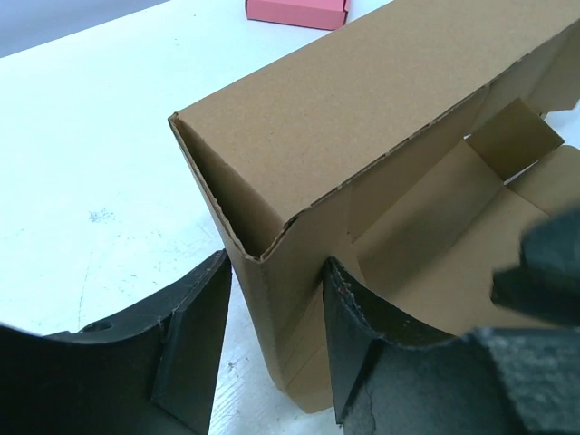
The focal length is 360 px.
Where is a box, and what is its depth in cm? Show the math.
Pixel: (319, 14)
Edge pixels: (246, 14), (347, 14)
Apparent size = 347 − 246 = 101 px
True size ≈ 12.7 cm
Distance from the camera = focal length × true size ÷ apparent size = 360 × 12.7 ÷ 101 = 45.3 cm
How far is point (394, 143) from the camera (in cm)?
11.5
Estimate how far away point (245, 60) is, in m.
0.411
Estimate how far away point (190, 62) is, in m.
0.404
